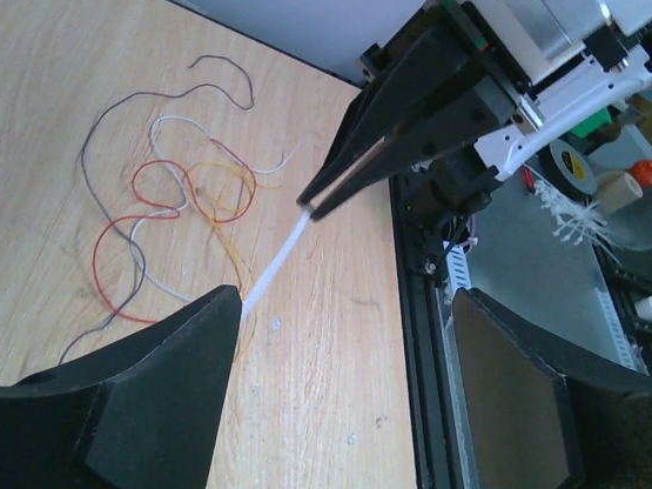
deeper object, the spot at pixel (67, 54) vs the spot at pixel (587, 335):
spot at pixel (587, 335)
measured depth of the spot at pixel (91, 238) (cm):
43.8
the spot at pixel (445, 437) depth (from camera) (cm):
51.9
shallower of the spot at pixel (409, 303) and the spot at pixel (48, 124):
spot at pixel (48, 124)
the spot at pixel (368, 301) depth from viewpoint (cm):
56.4
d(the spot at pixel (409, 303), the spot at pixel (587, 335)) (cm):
38.5
